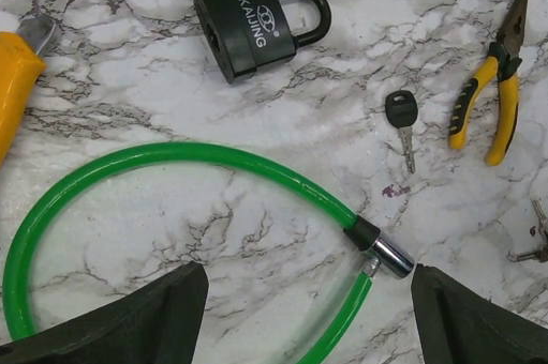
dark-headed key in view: Y
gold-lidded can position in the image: can't see any gold-lidded can
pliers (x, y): (500, 62)
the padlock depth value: 26.4 cm
